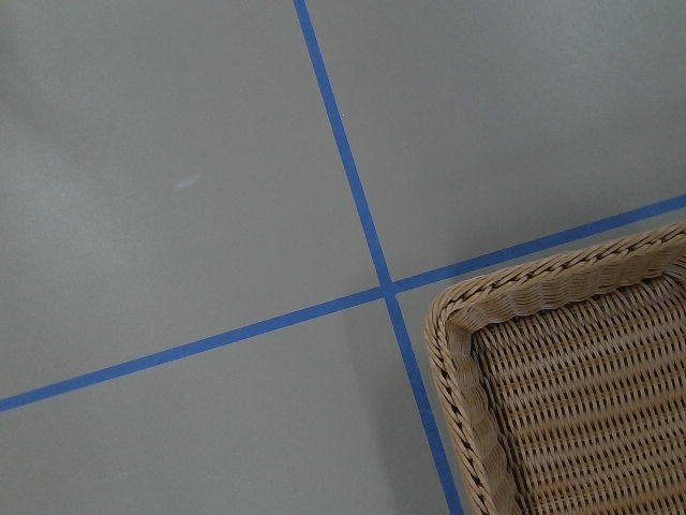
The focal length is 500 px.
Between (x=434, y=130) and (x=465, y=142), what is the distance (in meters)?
0.029

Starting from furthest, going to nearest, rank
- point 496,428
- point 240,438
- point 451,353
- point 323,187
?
point 323,187, point 240,438, point 496,428, point 451,353

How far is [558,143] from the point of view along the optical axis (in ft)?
1.379

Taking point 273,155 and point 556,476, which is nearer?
point 556,476

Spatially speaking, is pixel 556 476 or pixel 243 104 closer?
pixel 556 476

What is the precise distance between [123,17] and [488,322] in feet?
1.435

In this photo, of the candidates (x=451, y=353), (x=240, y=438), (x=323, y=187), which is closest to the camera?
(x=451, y=353)

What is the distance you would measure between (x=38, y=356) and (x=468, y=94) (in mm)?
438

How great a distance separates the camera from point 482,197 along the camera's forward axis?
41.8 centimetres

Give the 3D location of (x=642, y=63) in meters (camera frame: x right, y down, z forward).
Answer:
(0.257, -0.168, 0.425)

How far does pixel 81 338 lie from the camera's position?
42.9 centimetres

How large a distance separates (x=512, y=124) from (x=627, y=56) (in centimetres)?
11.7

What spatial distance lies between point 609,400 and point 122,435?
38.5cm

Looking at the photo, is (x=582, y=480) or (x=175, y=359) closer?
(x=582, y=480)

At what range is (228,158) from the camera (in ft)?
1.457

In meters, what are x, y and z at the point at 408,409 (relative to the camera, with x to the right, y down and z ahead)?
(0.052, 0.119, 0.394)

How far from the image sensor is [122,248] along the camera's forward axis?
0.440 metres

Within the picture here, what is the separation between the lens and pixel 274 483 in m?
0.394

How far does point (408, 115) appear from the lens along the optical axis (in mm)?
436

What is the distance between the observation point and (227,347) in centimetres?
41.7

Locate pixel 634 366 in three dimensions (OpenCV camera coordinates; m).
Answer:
(0.216, 0.079, 0.369)

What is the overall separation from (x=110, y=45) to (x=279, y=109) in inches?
7.07

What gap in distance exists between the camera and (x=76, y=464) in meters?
0.412
